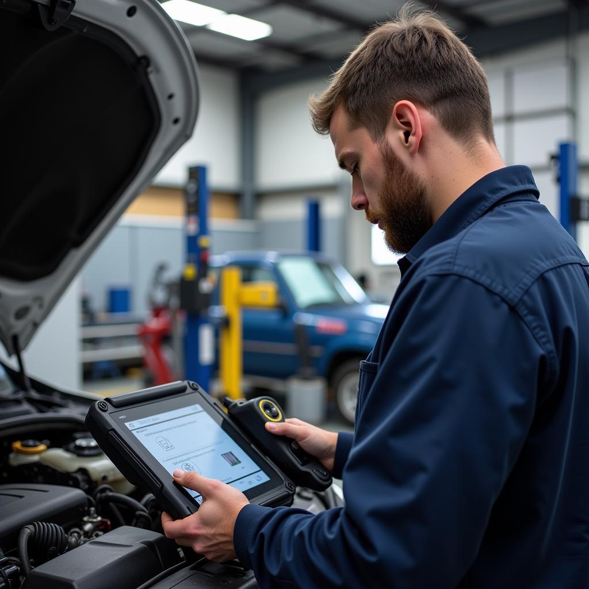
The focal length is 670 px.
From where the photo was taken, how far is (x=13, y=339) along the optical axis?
2.22m

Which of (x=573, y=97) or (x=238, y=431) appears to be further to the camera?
(x=573, y=97)

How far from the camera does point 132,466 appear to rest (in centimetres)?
127

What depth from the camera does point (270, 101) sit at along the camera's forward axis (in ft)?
46.1

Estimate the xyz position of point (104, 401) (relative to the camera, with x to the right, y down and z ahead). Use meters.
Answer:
(-0.38, 0.21, 1.35)

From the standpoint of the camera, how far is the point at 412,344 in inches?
38.4

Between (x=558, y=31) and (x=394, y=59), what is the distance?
1037cm

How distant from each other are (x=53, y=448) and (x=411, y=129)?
1407 millimetres

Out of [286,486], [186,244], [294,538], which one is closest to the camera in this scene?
[294,538]

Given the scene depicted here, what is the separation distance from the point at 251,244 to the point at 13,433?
11.5 metres

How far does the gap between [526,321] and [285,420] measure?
0.76 metres

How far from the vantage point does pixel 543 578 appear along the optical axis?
1.03 m

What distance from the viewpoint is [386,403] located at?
1.01 metres

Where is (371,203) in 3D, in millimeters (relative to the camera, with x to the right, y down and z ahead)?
(143, -168, 1252)

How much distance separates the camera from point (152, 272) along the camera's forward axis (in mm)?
10289

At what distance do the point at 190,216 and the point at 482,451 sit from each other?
16.1ft

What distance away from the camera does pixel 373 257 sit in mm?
8977

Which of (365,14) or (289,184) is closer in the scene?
(365,14)

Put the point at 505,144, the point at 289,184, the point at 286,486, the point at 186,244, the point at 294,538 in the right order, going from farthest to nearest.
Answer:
1. the point at 289,184
2. the point at 505,144
3. the point at 186,244
4. the point at 286,486
5. the point at 294,538

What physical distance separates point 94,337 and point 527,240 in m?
8.08

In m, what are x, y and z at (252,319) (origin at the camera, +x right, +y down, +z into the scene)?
(-0.42, 0.25, 6.76)

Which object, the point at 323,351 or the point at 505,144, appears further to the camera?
the point at 505,144

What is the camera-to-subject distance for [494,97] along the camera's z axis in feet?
30.2
